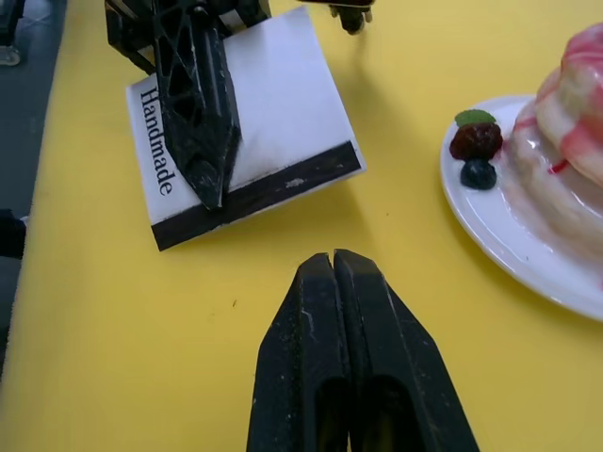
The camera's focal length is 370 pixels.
- How long would a straight line from the surface at [260, 84] to the surface at [262, 272] be in millimetres? Roughly is fine. Write numbers in words.
- seventy-one millimetres
- i need the depth for the surface at [262, 272]
I need it in millimetres. Roughly is fine. Write numbers in words.
- one hundred thirty-six millimetres
- At what distance from the camera does the surface at [260, 84] appear in millimetres? Roughly is fine. Write numbers in words.
- one hundred forty-one millimetres
- Can you see whether the surface at [226, 299] or the surface at [308, 351] is farther from the camera?
- the surface at [226, 299]
